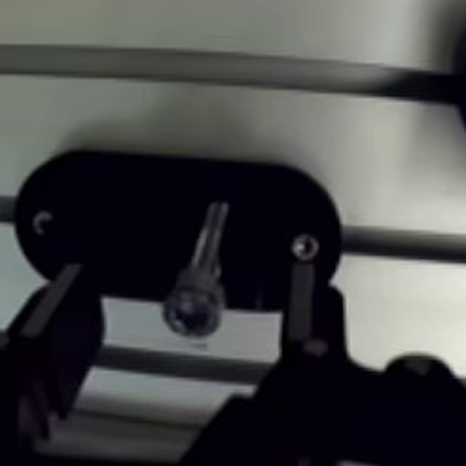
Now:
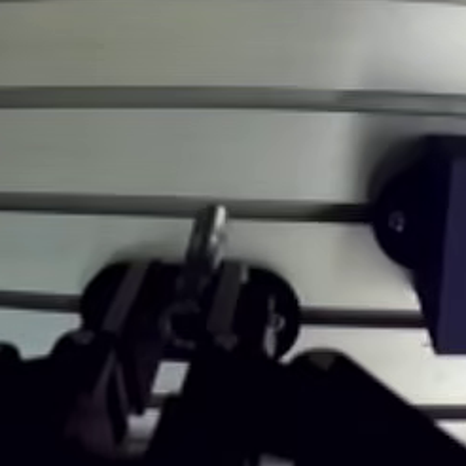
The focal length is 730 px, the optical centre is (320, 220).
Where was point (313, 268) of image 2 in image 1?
[366, 167]
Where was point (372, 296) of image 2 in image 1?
[449, 213]
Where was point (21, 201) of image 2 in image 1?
out of view
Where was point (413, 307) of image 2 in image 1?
out of view
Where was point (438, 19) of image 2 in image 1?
out of view
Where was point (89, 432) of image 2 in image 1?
on the gripper
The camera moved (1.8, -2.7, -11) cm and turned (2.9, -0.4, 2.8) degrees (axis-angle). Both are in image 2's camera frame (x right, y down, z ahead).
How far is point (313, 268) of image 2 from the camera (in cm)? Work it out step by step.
Same point in image 1: (366, 167)
Lens distortion: small
With the camera's turn undone = (366, 167) rotated by (-2.9, 0.4, -2.8) degrees = (369, 202)
Parallax in y = 202 - 268 = -66 px
Pixels from centre = 202 - 220 = -18 px
Depth = (focal length * move down - pixels from centre * move ahead) / parallax = (730 * (-2.7) - (-18) * (-11)) / (-66) = (-1971 - 198) / (-66) = -2169 / (-66) = 32.9 cm
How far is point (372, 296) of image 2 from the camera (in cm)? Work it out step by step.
Same point in image 1: (449, 213)
Lens distortion: small
With the camera's turn undone = (449, 213) rotated by (-2.9, 0.4, -2.8) degrees = (455, 244)
Parallax in x = 455 - 372 = 83 px
Pixels from centre = 455 - 320 = 135 px
Depth = (focal length * move right - pixels from centre * move ahead) / parallax = (730 * 1.8 - 135 * (-11)) / 83 = (1314 - (-1485)) / 83 = 2799 / 83 = 33.7 cm
